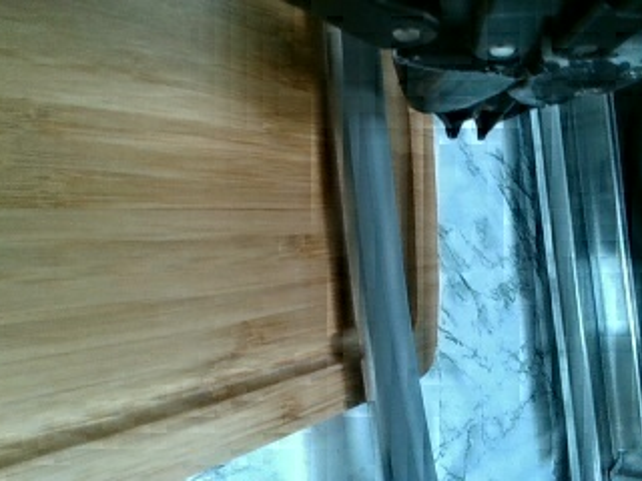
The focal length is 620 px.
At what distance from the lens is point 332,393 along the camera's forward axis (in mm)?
184

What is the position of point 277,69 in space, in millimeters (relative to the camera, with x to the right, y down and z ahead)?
(-12, -49, 179)

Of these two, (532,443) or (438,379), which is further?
(532,443)

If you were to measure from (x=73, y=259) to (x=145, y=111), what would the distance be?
0.126 feet

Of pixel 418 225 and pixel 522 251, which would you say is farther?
pixel 522 251

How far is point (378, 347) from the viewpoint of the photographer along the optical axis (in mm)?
179

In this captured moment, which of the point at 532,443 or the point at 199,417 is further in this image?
the point at 532,443

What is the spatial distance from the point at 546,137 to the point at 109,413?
279 millimetres

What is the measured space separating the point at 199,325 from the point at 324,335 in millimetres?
45

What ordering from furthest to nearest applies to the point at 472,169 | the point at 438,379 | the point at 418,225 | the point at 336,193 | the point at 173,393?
1. the point at 472,169
2. the point at 438,379
3. the point at 418,225
4. the point at 336,193
5. the point at 173,393

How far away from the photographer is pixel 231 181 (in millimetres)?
163

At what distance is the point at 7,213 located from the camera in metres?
0.12

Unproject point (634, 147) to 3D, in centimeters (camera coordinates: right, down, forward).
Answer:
(16.7, -5.0, 32.0)

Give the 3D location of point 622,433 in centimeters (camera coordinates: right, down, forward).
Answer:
(15.6, 10.0, 31.2)

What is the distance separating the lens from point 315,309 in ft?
0.60

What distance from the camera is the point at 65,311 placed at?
0.13 m

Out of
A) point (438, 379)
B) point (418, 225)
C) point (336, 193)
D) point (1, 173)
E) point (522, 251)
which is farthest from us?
point (522, 251)

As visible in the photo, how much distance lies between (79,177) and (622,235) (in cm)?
27.5

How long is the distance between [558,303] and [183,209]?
248 mm

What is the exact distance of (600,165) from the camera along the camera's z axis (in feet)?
1.04

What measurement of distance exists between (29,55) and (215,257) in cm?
6.0

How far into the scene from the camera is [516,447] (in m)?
0.31

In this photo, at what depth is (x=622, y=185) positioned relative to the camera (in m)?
0.32
